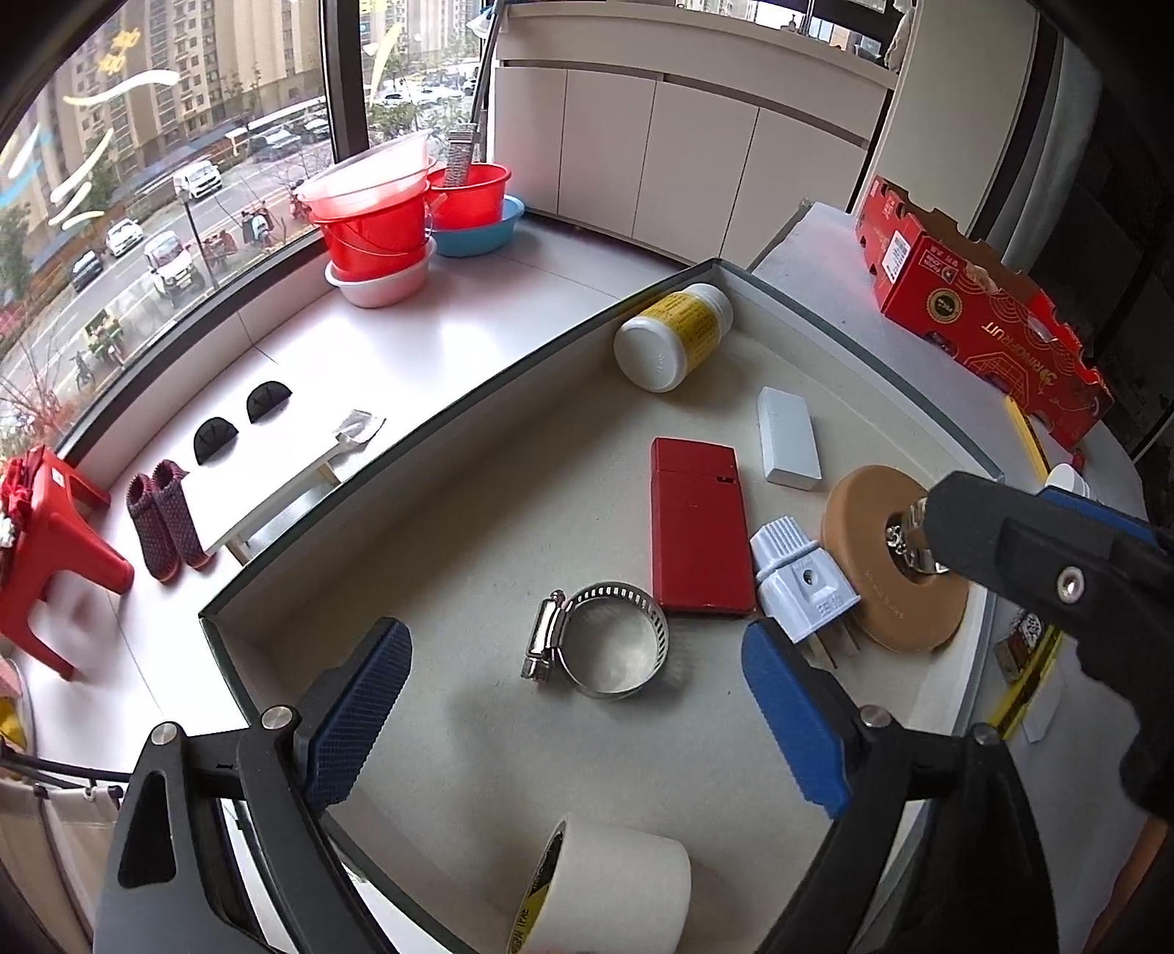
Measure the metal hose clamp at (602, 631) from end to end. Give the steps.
Actual span ≈ 3.6 cm
Edge pixels: (585, 694), (616, 582)
Apparent span = √((616 - 585)² + (694 - 582)²) = 116 px
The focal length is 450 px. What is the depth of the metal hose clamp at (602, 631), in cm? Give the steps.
Distance from the camera = focal length · actual span / apparent span = 450 · 3.6 / 116 = 14.0 cm
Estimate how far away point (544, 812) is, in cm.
10.9
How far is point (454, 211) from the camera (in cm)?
110.3
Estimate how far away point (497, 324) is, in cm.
107.0
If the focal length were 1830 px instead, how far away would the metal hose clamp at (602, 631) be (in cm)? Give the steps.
Distance from the camera = focal length · actual span / apparent span = 1830 · 3.6 / 116 = 56.8 cm
